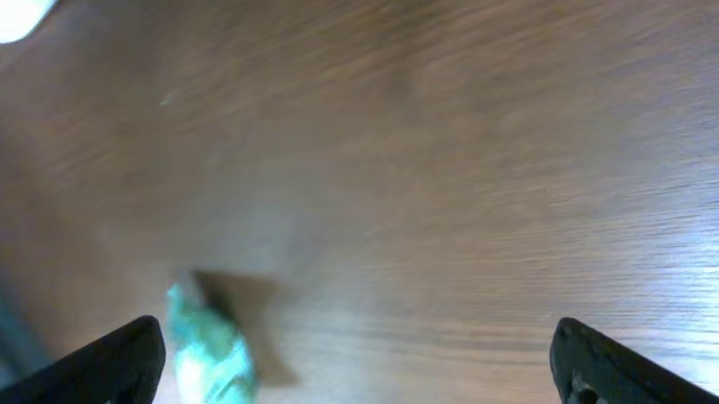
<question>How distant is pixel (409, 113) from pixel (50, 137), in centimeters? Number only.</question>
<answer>32.2</answer>
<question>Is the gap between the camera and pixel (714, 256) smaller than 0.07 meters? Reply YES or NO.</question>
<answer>NO</answer>
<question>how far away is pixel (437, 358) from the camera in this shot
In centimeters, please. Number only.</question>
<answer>24.0</answer>
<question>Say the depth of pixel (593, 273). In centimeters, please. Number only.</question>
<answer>18.0</answer>
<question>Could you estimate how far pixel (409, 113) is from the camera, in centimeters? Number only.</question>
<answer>18.5</answer>
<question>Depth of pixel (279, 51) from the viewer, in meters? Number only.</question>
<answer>0.201</answer>
